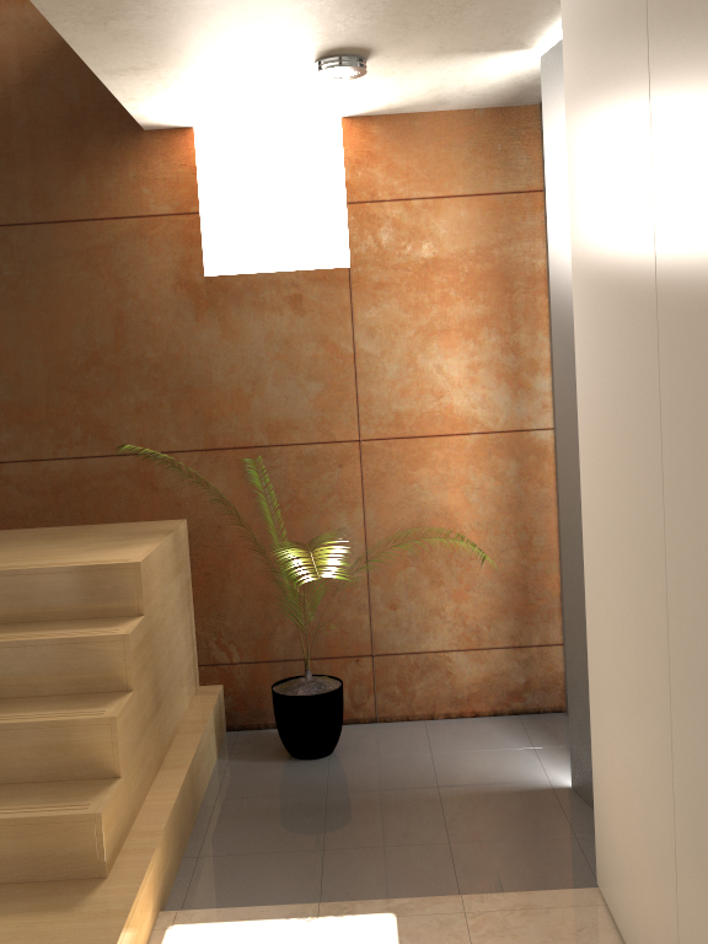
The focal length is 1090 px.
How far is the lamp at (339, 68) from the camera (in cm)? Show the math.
Endpoints: (317, 67), (366, 67)
True size ≈ 16.2 cm
Size in the image = 366 - 317 = 49 px
Distance = focal length · true size / size in the image = 1090 · 16.2 / 49 = 360.4 cm
